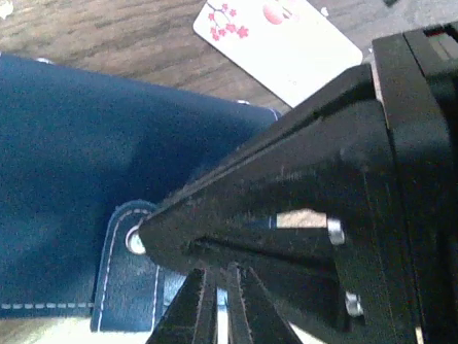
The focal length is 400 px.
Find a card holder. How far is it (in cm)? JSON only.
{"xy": [70, 144], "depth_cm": 12.8}
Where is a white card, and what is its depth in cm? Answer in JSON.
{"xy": [253, 16], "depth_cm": 18.3}
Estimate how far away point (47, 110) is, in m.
0.125
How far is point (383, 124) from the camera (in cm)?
7.6
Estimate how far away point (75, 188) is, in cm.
12.8
